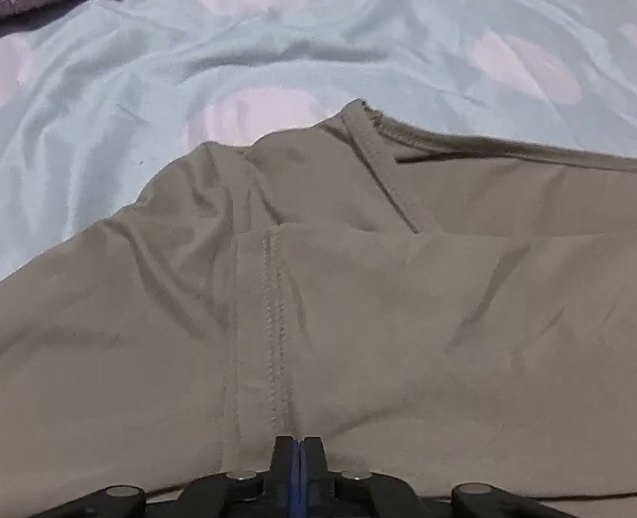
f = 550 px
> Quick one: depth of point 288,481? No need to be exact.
Roughly 11 cm from the viewpoint.
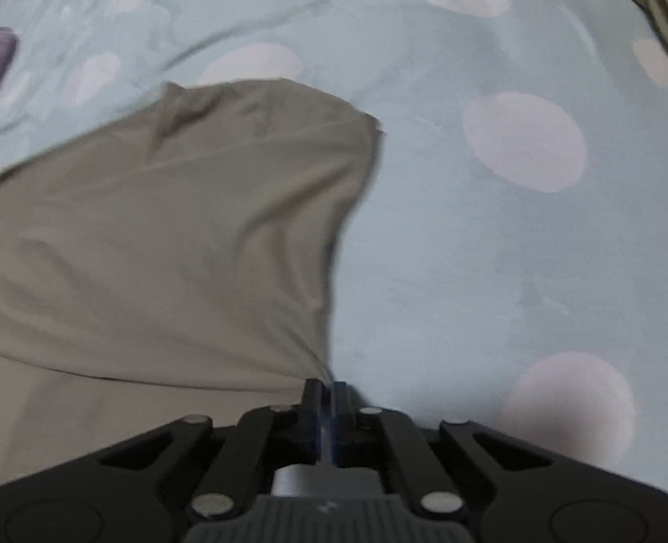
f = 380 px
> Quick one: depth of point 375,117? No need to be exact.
Roughly 21 cm from the viewpoint.
